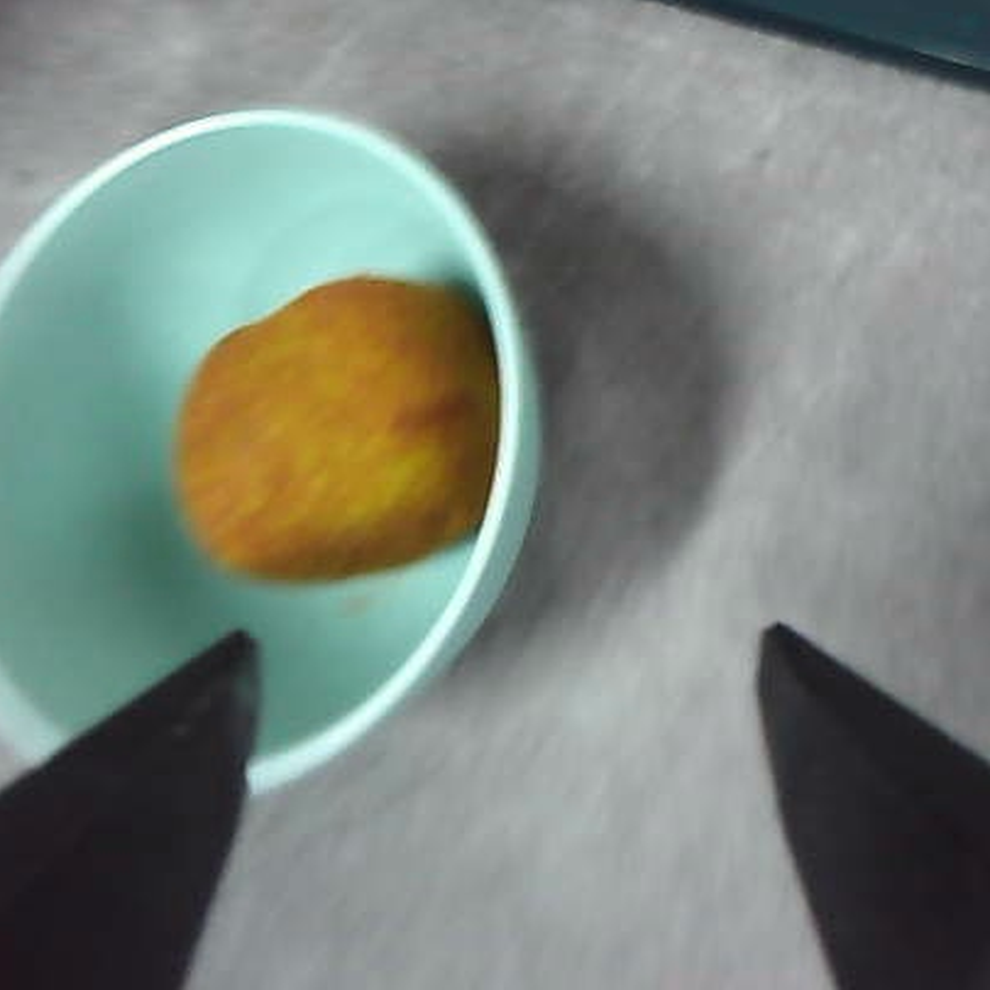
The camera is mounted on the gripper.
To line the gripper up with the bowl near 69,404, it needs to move 91 millimeters to the left.
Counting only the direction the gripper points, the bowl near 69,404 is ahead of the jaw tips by 111 millimeters.
